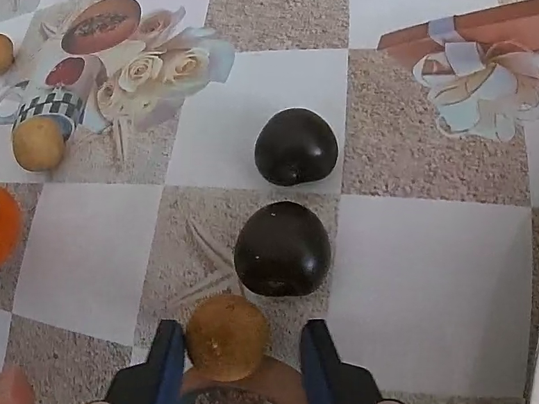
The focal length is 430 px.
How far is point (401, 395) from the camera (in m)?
0.113
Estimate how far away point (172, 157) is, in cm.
16.3
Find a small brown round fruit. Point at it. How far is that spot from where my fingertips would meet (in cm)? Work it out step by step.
Where the fingertips would meet: pixel (241, 340), depth ≈ 12.9 cm
Small brown round fruit: pixel (226, 333), depth ≈ 11.5 cm
Ahead = object depth - fingertip depth = 11.5 - 12.9 = -1.4 cm
Right of the fingertips ≈ -0.4 cm
Down from the fingertips ≈ -0.6 cm
Distance = √(ahead² + right² + down²) = √((-1.4)² + (-0.4)² + (-0.6)²) = 1.6 cm
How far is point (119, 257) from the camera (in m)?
0.157
